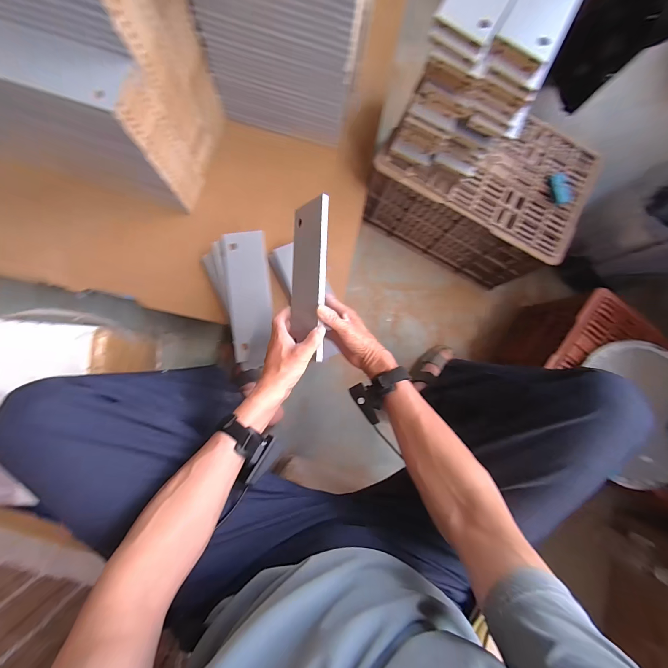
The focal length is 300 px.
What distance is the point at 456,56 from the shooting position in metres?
0.425

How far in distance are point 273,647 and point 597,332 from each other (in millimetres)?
770

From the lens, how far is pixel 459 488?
354 millimetres

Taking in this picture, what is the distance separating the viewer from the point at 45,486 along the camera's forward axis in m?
0.325

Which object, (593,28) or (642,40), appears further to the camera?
(593,28)

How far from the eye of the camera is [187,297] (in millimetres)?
738

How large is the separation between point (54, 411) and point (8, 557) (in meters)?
0.520

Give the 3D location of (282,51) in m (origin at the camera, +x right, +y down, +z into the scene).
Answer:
(-0.094, -0.516, 0.543)

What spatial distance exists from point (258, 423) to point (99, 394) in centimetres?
19.7

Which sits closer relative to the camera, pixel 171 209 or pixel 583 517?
pixel 171 209

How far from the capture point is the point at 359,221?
0.697 m

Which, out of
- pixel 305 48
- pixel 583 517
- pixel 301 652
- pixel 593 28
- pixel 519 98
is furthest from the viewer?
pixel 583 517

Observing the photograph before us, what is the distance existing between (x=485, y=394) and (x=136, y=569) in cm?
52.2

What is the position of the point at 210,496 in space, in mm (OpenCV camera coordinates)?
(-143, 188, 344)

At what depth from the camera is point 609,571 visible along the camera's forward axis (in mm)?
784

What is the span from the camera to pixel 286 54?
21.46 inches

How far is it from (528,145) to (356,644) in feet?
2.885

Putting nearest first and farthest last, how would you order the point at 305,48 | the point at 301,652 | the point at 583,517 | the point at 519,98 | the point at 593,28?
the point at 301,652, the point at 519,98, the point at 305,48, the point at 593,28, the point at 583,517

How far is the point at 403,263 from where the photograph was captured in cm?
84.8

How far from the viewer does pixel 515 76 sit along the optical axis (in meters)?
0.439

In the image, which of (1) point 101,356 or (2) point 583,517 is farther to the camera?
(2) point 583,517

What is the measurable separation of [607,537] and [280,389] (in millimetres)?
997

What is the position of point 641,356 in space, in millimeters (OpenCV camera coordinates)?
(629, 47, 609)
